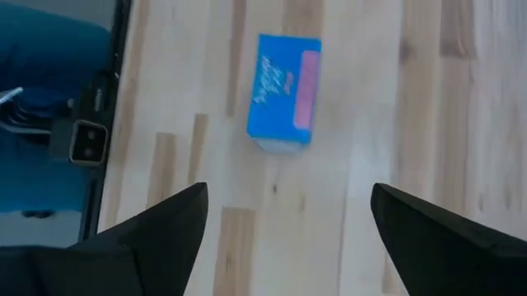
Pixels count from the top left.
### Check whether the end effector's approach axis comes within 2.3 cm of the blue cereal box at pixel 288,57.
No

### Along the gripper's pointing direction, how far is the fingertip plane from the blue cereal box at pixel 288,57? Report lengths in centimetres.
9.7 cm in the pointing direction.

